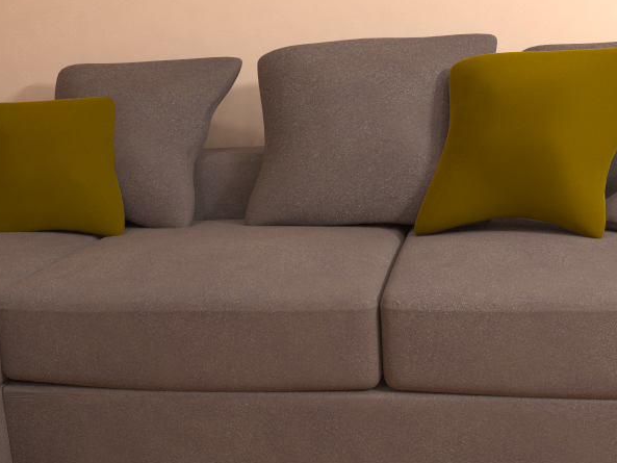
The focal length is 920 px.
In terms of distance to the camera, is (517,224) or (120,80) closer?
(517,224)

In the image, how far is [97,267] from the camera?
2468mm

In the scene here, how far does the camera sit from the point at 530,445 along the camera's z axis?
2.13 metres

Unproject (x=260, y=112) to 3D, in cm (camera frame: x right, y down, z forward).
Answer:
(-19, -46, 357)

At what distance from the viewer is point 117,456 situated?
2344mm

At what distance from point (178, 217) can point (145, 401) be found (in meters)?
0.86

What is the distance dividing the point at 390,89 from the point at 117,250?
0.95 m

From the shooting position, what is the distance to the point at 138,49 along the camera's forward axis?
3601 millimetres

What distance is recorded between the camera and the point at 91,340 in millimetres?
2274

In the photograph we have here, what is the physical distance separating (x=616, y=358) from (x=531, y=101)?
774 millimetres

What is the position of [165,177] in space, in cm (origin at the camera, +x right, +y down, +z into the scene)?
(-47, -18, 304)

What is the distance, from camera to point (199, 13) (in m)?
3.53

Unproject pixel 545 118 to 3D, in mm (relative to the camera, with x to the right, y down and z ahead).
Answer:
(616, -294, 2448)

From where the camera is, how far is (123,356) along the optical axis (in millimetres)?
2265

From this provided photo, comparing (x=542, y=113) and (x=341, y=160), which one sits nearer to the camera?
(x=542, y=113)

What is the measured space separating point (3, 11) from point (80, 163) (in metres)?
1.05

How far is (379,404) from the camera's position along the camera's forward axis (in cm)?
218

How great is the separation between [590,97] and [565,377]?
78 centimetres

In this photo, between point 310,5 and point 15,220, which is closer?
point 15,220

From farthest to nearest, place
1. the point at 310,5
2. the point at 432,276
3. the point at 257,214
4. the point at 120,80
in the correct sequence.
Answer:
the point at 310,5 → the point at 120,80 → the point at 257,214 → the point at 432,276

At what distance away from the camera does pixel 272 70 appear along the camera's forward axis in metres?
3.01

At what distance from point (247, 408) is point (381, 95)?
1.08 meters

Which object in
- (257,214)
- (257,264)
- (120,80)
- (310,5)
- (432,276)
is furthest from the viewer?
(310,5)
